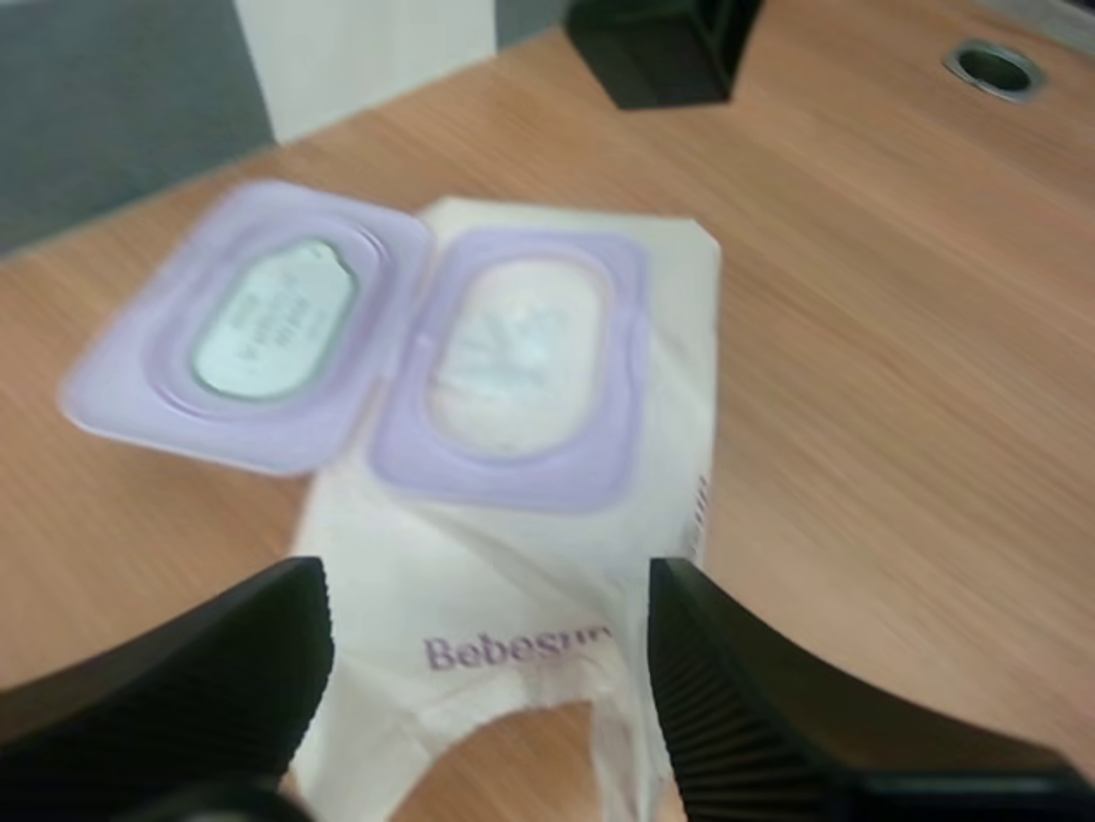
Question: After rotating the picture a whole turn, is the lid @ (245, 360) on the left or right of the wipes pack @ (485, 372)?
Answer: left

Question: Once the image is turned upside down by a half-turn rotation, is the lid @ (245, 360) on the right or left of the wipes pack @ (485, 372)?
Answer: right

